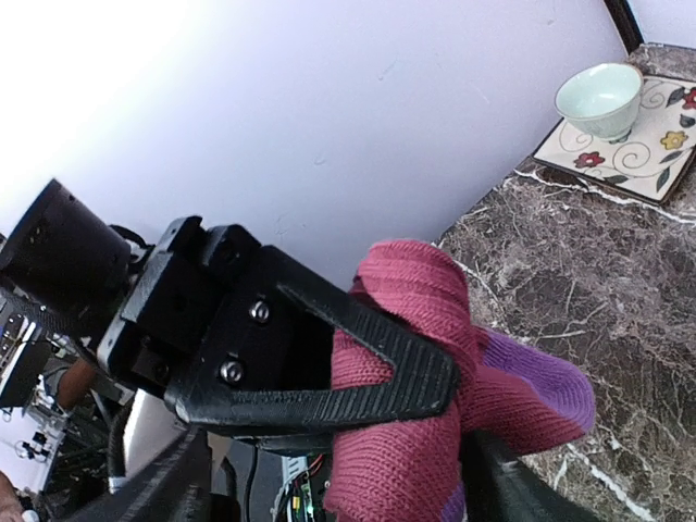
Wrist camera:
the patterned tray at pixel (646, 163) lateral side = right
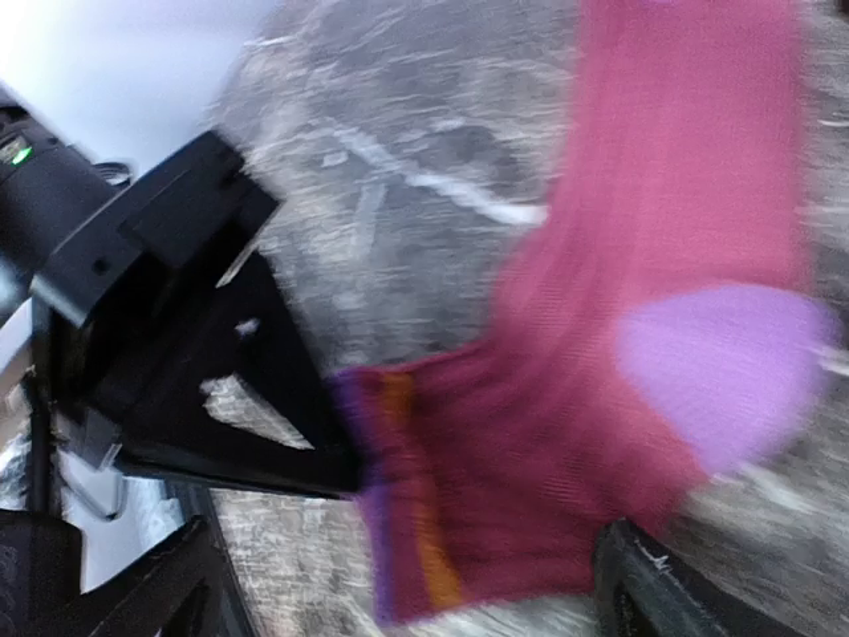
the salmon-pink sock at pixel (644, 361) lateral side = right
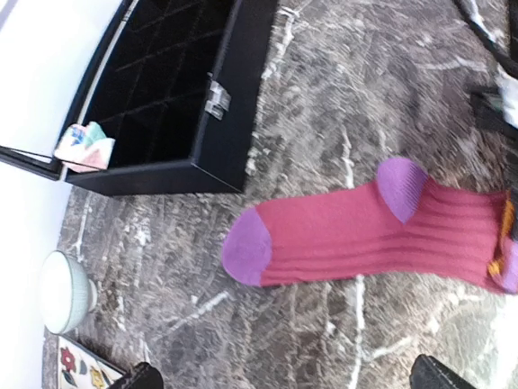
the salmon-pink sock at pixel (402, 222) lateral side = right
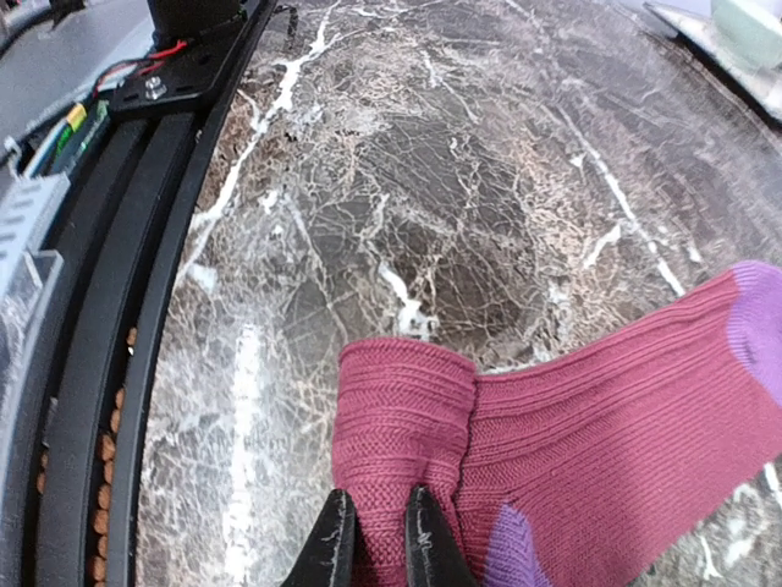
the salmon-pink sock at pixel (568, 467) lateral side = right
